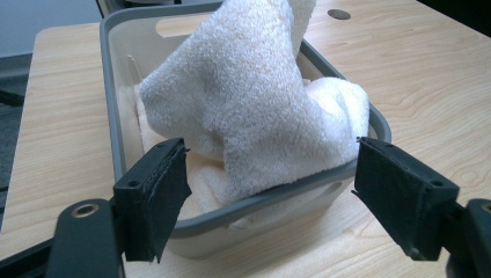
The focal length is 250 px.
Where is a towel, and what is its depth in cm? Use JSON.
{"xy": [271, 125], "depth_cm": 11.7}
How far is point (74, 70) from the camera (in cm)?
34.7
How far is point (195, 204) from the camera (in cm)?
18.4
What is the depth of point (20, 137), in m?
0.268
